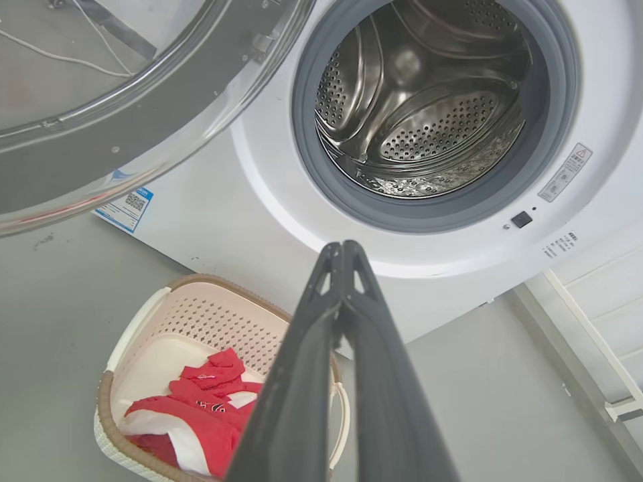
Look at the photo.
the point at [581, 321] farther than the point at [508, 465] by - 75.1 cm
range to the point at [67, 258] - 53.3 cm
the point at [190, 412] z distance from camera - 38.4 cm
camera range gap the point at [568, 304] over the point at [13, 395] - 128.6 cm
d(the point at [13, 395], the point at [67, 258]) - 20.4 cm
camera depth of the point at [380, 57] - 68.6 cm
